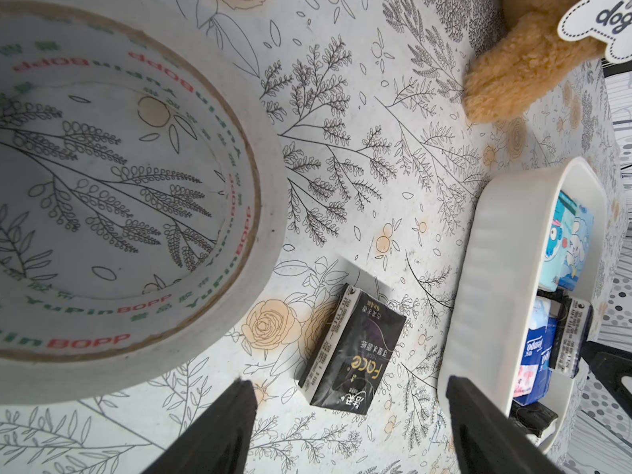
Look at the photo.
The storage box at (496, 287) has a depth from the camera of 19.7 cm.
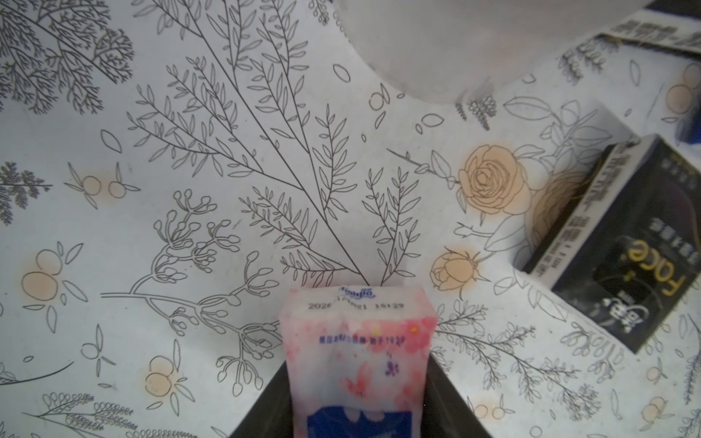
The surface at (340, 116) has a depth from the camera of 9.8 cm.
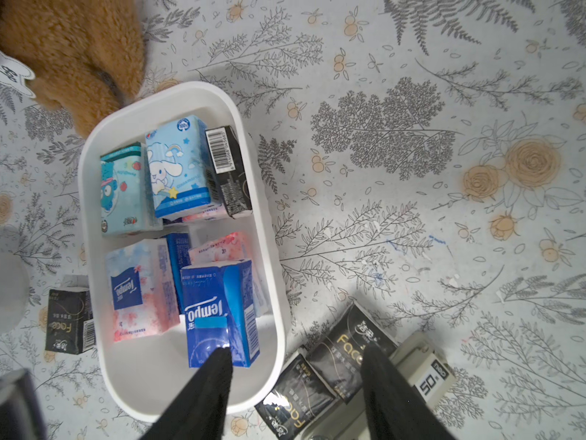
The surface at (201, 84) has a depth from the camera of 20.2 cm.
